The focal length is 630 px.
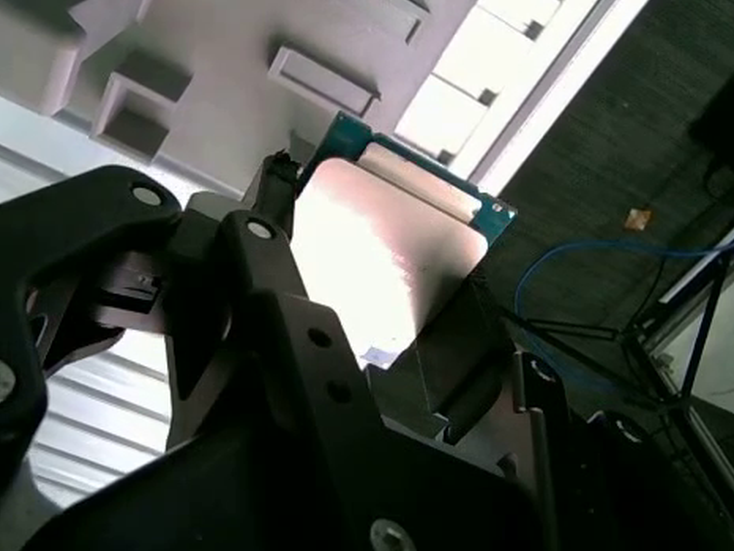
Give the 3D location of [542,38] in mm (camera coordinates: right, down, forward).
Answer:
(88, -120, 325)

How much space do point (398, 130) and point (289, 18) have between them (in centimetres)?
8.3

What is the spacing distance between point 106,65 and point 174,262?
0.254 m

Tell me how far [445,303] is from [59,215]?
0.098 m

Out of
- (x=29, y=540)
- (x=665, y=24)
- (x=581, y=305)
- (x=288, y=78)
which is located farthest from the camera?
(x=581, y=305)

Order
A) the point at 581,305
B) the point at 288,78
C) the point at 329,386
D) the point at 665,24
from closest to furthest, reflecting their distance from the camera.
the point at 329,386
the point at 288,78
the point at 665,24
the point at 581,305

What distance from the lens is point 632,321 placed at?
1.354 meters

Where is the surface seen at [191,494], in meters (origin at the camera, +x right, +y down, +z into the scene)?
(-0.019, 0.024, 0.067)

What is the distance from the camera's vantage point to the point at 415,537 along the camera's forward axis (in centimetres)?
6.8

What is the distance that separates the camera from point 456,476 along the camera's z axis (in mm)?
90

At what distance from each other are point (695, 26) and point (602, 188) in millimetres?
318

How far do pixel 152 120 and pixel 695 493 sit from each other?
301 millimetres

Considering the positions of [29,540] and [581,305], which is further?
[581,305]

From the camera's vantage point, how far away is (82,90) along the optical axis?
1.049 ft

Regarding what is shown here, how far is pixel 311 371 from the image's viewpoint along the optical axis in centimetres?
8.3

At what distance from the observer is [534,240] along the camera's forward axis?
4.411ft

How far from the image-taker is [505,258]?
4.481 ft

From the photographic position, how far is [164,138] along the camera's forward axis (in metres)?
0.324

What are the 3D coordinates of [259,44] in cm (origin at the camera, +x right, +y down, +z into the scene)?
(-5.4, -11.6, 31.2)

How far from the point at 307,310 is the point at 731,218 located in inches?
57.01

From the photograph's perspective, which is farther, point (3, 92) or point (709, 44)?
point (709, 44)

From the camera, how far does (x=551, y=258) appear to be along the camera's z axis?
136.6 centimetres

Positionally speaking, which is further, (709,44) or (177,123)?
(709,44)
